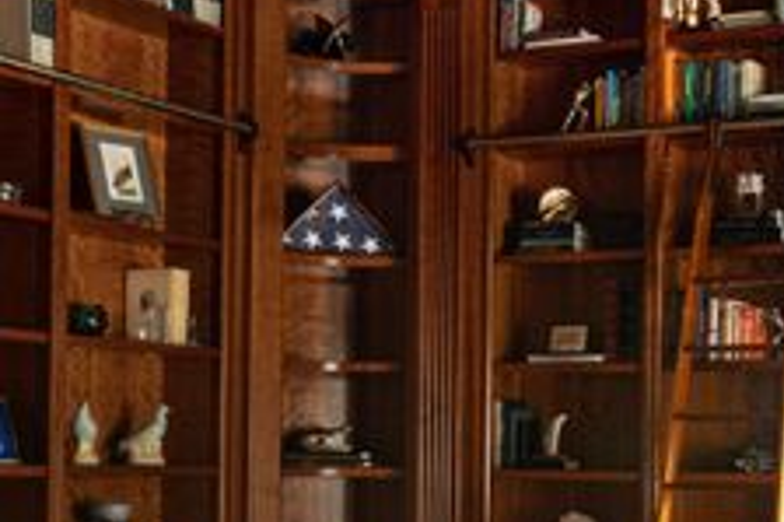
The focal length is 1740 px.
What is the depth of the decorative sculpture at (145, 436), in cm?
588.3
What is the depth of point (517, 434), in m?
6.49
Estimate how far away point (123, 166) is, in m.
5.78
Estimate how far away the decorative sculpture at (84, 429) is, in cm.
567.6
